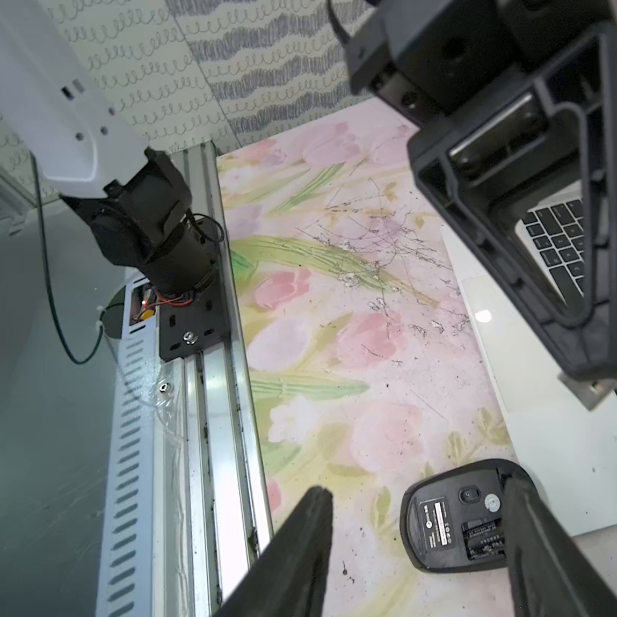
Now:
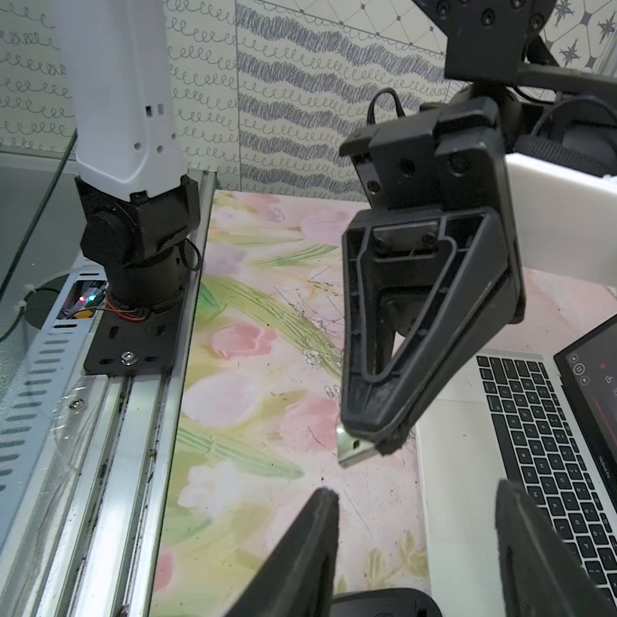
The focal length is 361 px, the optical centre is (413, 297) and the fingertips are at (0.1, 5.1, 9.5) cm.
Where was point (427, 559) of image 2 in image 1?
[506, 428]
